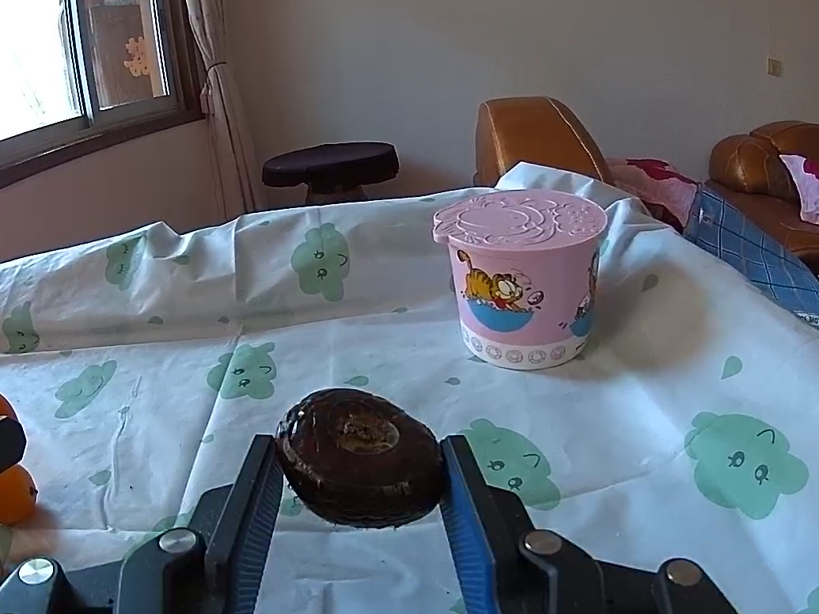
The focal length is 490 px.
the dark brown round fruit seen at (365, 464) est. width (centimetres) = 3.7
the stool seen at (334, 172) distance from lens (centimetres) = 195.8
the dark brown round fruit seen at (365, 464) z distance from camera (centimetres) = 10.6
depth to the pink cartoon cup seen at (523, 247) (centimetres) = 23.9
